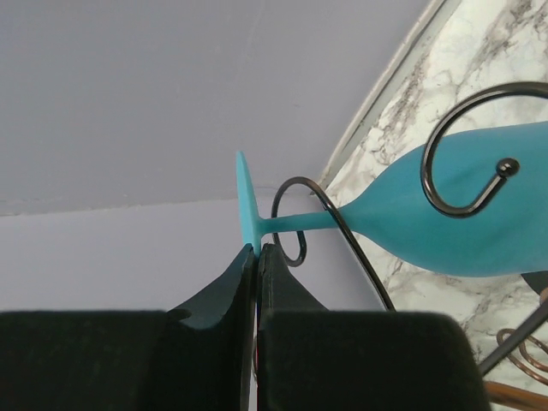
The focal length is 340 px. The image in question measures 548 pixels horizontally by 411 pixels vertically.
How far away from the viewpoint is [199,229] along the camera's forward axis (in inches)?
22.74

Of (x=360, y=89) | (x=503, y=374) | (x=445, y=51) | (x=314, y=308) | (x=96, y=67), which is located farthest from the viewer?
(x=360, y=89)

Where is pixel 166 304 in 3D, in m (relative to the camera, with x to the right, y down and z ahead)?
(-0.156, 0.133, 0.473)

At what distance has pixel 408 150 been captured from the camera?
19.94 inches

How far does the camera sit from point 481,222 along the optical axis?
14.5 cm

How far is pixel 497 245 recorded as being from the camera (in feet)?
0.486

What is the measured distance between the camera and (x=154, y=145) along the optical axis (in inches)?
19.26

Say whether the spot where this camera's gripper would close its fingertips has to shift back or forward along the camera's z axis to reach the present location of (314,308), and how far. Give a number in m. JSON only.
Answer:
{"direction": "back", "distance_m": 0.071}

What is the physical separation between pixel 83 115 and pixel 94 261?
7.94 inches

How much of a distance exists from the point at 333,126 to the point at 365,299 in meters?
0.315

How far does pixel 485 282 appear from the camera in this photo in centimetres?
42.1

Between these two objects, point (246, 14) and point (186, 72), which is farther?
point (186, 72)

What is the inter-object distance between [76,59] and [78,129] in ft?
0.307

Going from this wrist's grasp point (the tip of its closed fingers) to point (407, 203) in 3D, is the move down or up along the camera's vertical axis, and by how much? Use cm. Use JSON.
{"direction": "up", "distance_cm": 2.2}

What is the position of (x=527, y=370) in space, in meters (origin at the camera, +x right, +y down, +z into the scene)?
(0.289, 0.185, 0.383)

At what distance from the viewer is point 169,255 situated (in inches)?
20.63

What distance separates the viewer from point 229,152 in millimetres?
559

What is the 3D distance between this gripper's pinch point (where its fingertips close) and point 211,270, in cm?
40.5

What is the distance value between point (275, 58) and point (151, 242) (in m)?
0.331

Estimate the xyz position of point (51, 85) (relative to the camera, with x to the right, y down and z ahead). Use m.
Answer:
(-0.251, -0.139, 0.370)

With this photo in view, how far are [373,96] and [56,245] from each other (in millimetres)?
538

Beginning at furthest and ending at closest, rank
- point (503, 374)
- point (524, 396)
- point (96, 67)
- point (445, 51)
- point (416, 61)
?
point (416, 61)
point (445, 51)
point (503, 374)
point (96, 67)
point (524, 396)

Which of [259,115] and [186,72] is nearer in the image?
[186,72]

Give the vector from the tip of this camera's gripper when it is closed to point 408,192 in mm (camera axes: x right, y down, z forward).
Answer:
(68, -27, 6)

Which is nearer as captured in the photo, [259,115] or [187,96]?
[187,96]

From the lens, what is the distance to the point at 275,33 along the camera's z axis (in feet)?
1.389
